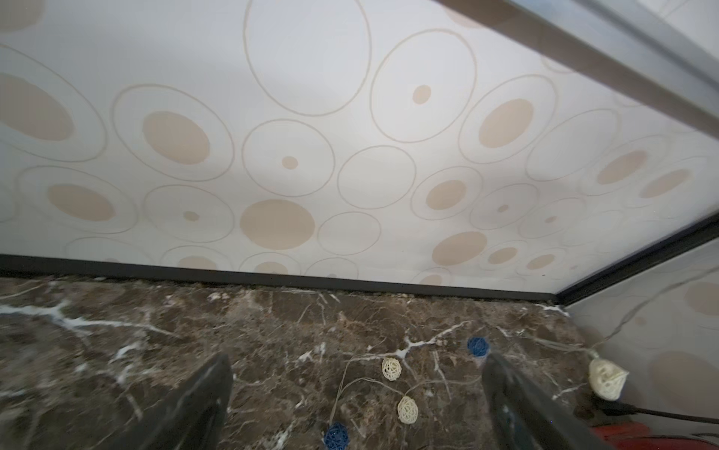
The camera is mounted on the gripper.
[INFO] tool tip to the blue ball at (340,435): 12.3 in
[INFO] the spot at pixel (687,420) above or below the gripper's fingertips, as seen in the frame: below
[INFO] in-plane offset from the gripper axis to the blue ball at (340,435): 0.8 in to the left, 11.4 in down
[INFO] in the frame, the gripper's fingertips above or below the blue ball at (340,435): above
